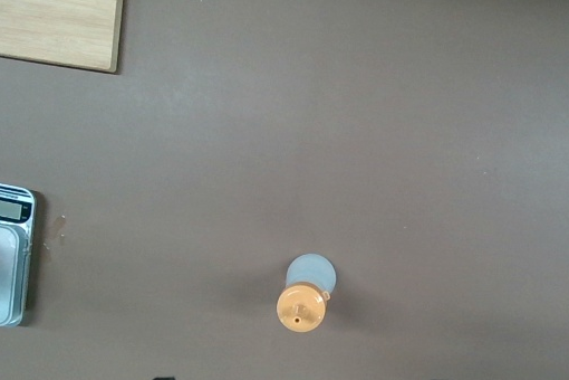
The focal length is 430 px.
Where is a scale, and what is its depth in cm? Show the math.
Pixel: (3, 207)
Edge pixels: (5, 184), (5, 325)
Size in pixels = 325 - 184 = 141 px
Actual size: about 19.8 cm
Distance from the camera = focal length * actual size / size in pixels = 430 * 19.8 / 141 = 60.4 cm
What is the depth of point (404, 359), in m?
0.639
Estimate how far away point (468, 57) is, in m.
0.587
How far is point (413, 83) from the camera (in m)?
0.592
